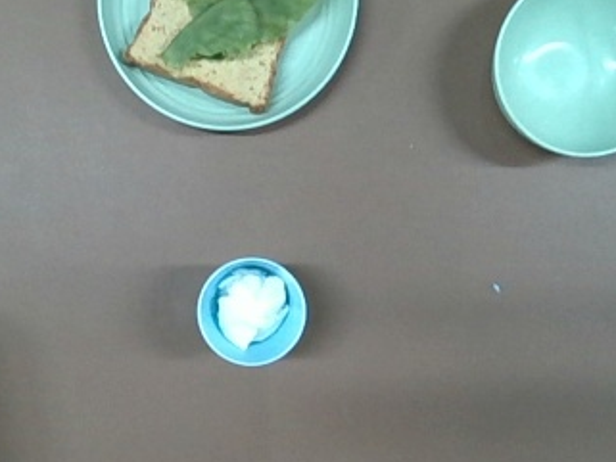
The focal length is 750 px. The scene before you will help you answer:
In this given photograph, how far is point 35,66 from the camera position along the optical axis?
0.593 metres

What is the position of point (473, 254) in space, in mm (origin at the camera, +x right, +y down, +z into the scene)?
(132, 20, 617)

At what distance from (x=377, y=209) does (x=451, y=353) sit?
0.435 feet

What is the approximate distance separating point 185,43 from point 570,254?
0.347m

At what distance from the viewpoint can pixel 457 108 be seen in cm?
61.5

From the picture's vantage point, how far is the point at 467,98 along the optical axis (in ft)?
2.020

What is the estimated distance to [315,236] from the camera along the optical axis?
609 millimetres

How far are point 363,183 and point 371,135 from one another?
0.038 m

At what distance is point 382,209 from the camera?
2.009 feet

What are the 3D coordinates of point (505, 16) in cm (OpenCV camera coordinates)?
(15.3, -16.7, 61.8)

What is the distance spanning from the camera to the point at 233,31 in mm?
565

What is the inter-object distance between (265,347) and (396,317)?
4.67 inches

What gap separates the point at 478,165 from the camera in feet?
2.023

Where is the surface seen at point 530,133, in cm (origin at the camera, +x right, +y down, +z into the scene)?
(16.7, -7.3, 59.2)

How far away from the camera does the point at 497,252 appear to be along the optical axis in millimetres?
618

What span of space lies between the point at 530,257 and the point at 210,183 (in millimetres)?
265

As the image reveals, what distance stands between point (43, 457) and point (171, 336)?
0.497 feet

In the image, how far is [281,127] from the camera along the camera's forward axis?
0.607 metres
